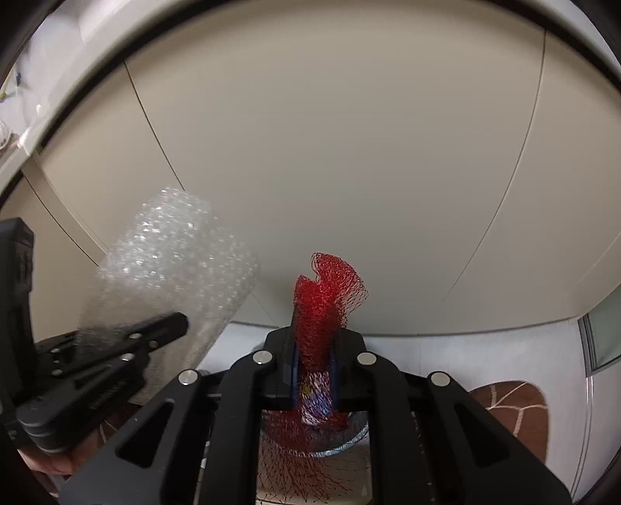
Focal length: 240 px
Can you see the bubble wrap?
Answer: Yep
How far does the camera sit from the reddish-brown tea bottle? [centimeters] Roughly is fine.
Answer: I don't see any reddish-brown tea bottle in this image.
